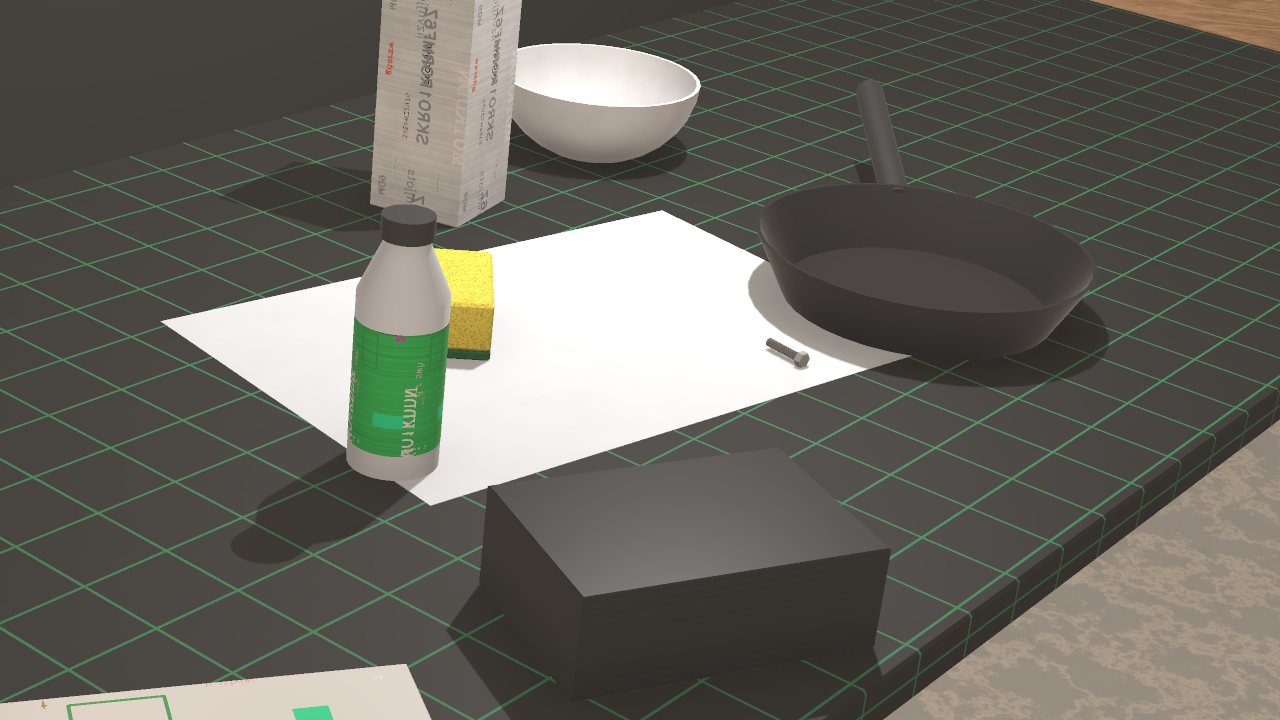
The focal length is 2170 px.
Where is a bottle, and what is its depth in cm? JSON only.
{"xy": [399, 351], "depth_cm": 118.0}
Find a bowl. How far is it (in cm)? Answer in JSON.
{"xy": [604, 86], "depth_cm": 181.9}
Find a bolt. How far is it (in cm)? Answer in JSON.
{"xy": [789, 352], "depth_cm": 141.9}
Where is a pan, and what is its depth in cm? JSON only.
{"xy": [920, 260], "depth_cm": 160.4}
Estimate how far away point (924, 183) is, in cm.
177.7
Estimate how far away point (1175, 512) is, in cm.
287.9
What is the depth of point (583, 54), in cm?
181.5
